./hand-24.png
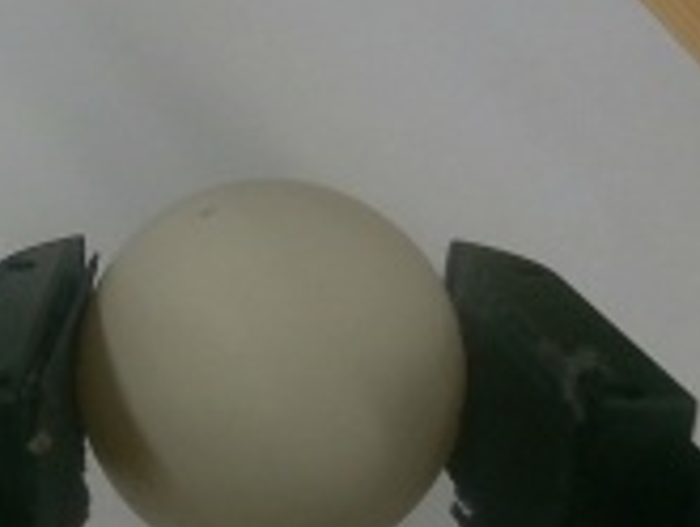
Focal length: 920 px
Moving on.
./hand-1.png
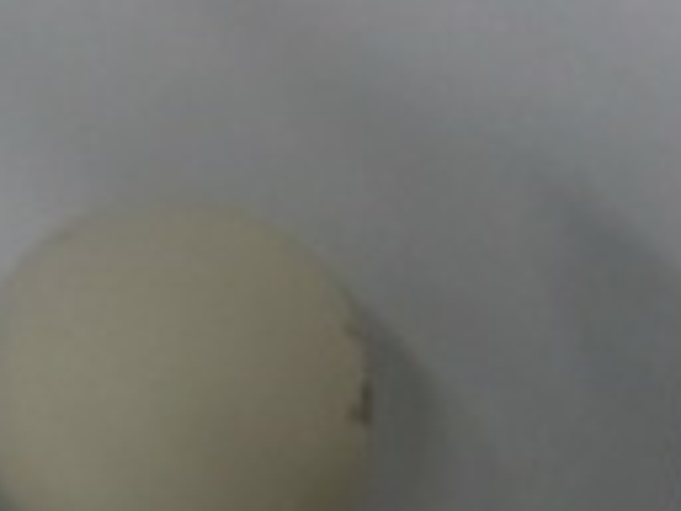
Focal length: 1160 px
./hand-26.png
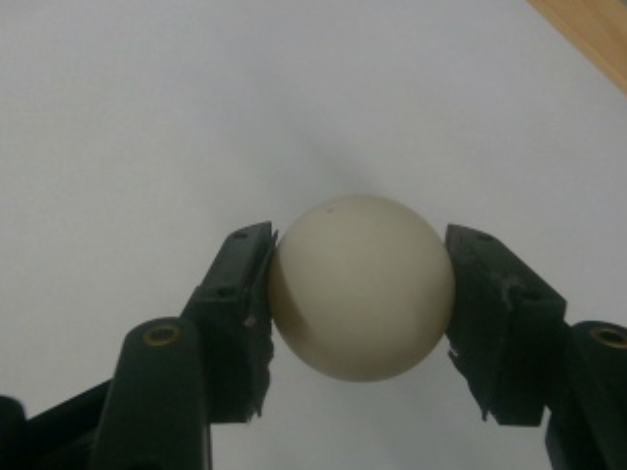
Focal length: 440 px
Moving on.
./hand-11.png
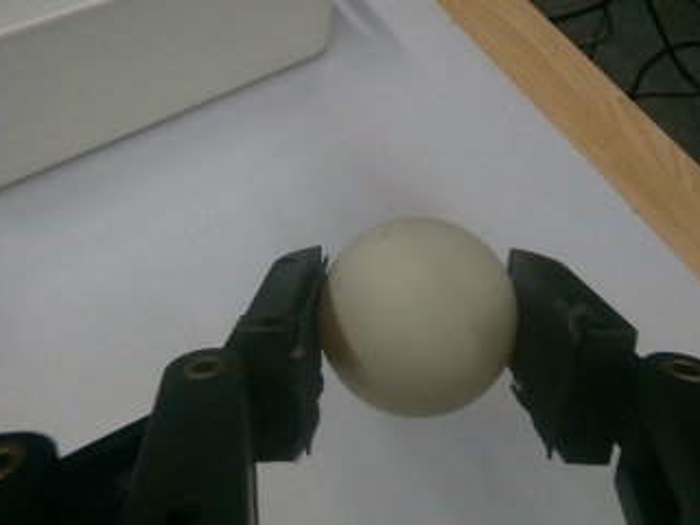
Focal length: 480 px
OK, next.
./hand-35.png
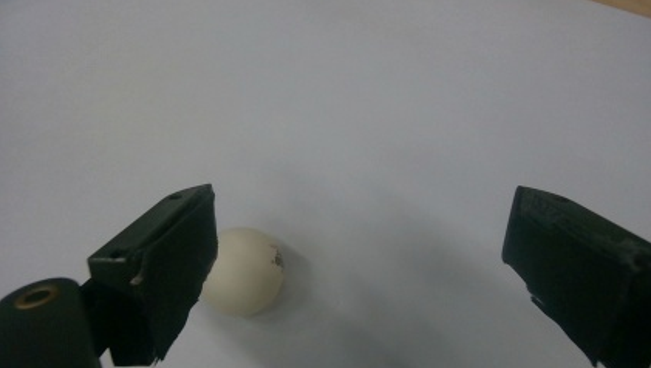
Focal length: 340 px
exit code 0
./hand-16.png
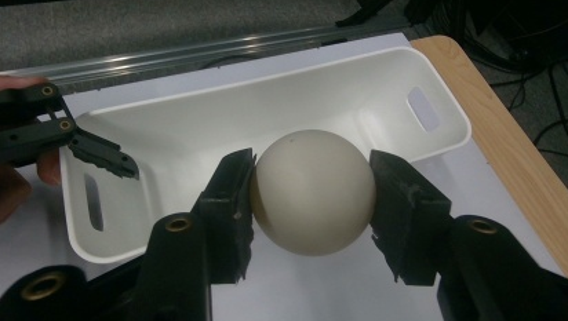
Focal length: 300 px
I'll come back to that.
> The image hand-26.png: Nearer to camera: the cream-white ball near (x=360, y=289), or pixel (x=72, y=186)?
the cream-white ball near (x=360, y=289)
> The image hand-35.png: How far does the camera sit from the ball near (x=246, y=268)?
about 146 mm
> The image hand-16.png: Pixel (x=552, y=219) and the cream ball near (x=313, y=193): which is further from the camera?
pixel (x=552, y=219)
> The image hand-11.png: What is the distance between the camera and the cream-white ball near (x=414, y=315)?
about 82 mm
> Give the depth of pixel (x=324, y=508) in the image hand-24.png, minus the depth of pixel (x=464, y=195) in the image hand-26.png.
-189 mm
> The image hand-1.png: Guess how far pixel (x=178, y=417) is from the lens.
about 104 mm
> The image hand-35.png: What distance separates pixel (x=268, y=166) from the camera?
about 215 mm
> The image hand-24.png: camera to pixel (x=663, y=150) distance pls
about 351 mm
